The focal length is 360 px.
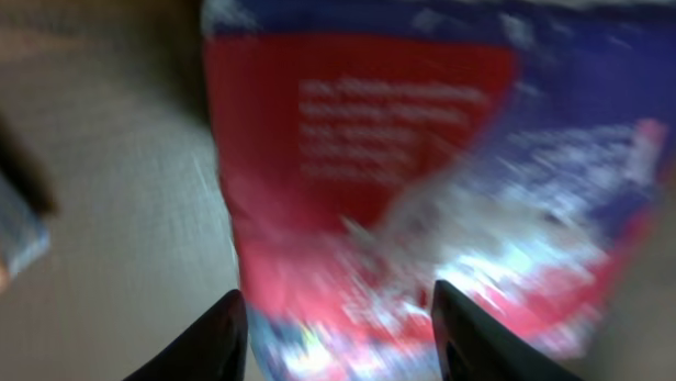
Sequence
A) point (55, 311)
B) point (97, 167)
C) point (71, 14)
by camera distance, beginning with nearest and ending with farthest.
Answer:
point (71, 14) < point (97, 167) < point (55, 311)

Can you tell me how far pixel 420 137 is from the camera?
8.6 cm

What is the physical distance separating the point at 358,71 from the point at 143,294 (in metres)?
0.130

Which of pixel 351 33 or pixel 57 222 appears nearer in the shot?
pixel 351 33

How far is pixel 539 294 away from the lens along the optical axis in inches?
4.63

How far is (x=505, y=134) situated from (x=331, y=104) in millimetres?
45

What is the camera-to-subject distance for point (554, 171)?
0.097 m

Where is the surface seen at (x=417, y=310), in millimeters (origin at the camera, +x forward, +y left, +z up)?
(109, -24, -36)

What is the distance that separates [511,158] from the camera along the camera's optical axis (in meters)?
0.093

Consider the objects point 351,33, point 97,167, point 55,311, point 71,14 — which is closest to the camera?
point 351,33

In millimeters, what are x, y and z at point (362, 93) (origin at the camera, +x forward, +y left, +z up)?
(79, -5, 21)

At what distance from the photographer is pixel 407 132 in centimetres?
8.4

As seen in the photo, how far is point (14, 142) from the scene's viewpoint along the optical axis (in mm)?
109

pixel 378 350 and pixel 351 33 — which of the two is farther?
pixel 378 350

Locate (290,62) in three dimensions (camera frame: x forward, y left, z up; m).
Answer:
(0.074, 0.010, 0.027)

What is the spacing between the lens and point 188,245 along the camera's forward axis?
5.54 inches

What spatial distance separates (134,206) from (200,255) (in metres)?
0.032

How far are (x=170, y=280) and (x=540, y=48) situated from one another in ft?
0.493

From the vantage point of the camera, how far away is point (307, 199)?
0.089m

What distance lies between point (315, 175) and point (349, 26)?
0.034m

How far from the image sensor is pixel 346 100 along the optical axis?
0.259 ft

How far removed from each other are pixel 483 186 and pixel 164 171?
0.344 ft

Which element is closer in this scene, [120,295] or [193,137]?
[193,137]
